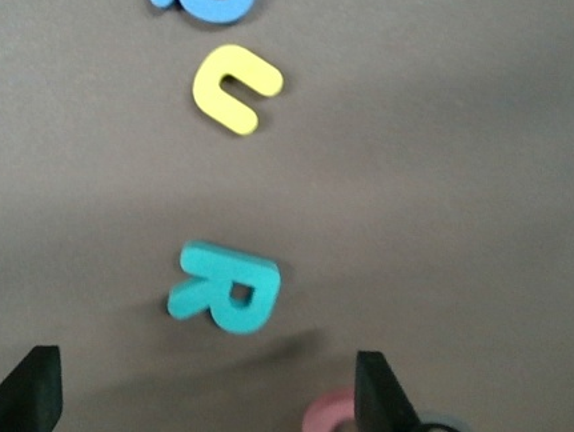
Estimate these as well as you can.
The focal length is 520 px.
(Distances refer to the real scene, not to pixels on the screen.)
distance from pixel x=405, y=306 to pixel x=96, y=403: 4.5 in
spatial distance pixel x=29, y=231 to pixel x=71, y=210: 0.6 in
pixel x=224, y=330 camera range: 7.1 in
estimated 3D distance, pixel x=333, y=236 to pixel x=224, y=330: 2.0 in
